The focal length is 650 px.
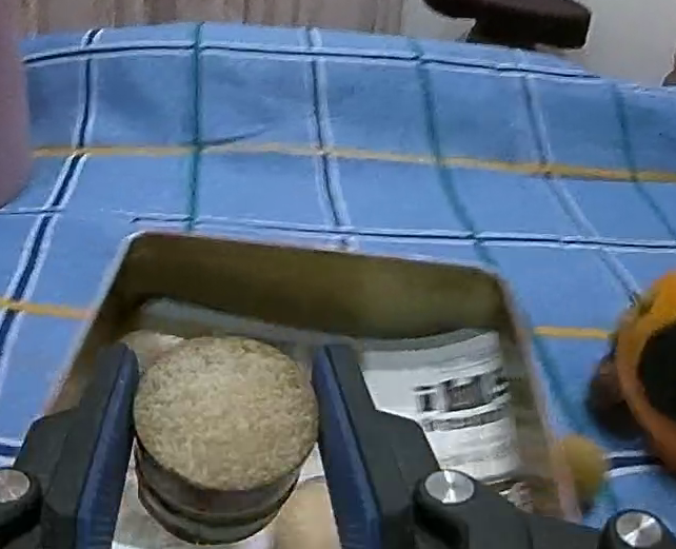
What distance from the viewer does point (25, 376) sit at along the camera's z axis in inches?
8.93

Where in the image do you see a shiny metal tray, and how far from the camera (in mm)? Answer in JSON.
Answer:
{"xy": [318, 265], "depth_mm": 254}

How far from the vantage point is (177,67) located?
40.6cm

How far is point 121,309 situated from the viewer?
24.5cm

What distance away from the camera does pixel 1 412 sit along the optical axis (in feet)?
0.692

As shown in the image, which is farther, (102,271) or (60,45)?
(60,45)

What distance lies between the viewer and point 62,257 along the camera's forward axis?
11.49 inches

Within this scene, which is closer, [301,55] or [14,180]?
[14,180]

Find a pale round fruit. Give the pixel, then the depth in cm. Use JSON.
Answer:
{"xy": [312, 538], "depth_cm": 16.6}

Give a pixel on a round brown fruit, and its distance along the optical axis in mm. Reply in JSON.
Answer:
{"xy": [226, 413], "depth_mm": 113}

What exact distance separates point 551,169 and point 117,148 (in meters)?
0.291

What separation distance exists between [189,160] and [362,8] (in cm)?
209.2

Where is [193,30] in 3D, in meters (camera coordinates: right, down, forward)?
(-0.100, -0.172, 0.427)

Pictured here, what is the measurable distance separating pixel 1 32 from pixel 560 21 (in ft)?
6.713

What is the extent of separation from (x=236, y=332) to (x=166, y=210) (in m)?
0.109

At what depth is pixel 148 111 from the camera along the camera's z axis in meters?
0.400

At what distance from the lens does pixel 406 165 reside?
40.8cm

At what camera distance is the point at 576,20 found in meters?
1.969

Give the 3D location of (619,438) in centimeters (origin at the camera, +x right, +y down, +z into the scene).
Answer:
(11.8, 6.9, 24.6)

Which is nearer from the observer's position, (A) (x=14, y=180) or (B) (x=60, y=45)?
(A) (x=14, y=180)
